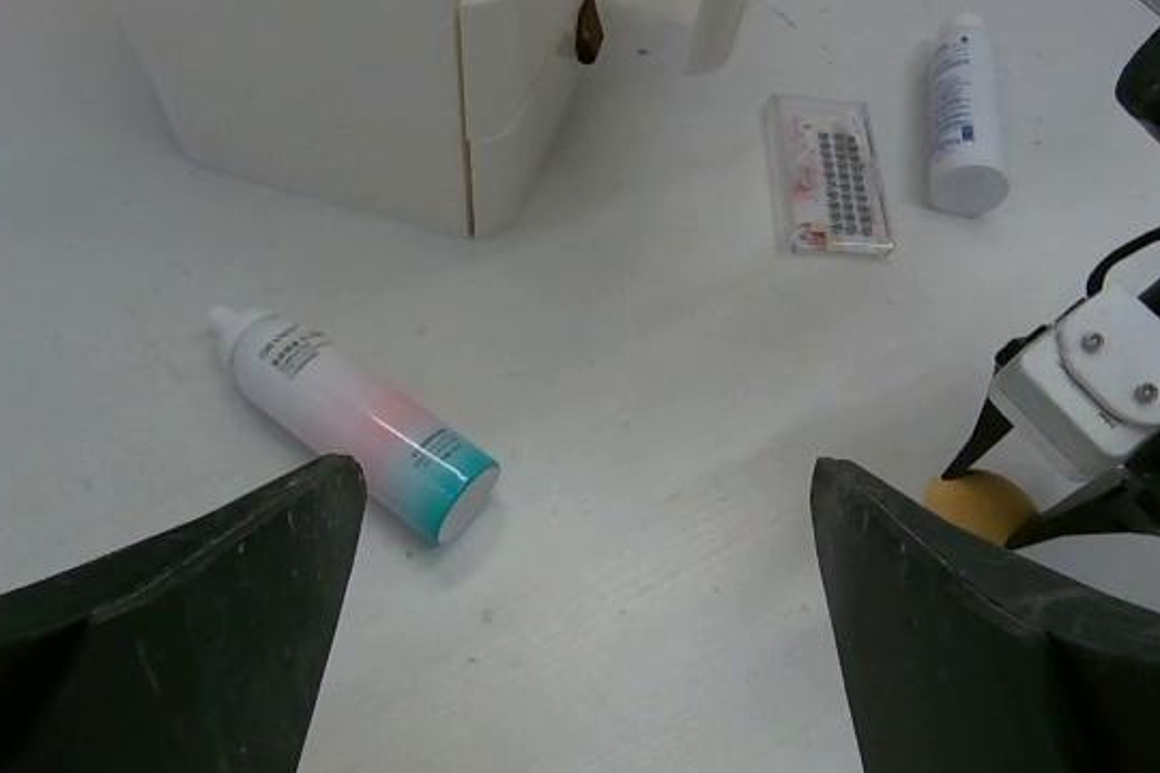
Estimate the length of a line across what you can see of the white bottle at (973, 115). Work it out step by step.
Actual span ≈ 3.9 cm
Endpoints: (931, 115), (999, 115)
Span in the image = 999 - 931 = 68 px
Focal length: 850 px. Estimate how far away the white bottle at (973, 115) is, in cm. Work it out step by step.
Distance = focal length * actual span / span in the image = 850 * 3.9 / 68 = 48.8 cm
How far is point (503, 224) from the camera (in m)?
0.466
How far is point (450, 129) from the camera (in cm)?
39.4
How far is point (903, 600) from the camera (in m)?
0.103
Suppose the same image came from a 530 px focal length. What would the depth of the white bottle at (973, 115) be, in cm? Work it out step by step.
Distance = focal length * actual span / span in the image = 530 * 3.9 / 68 = 30.4 cm
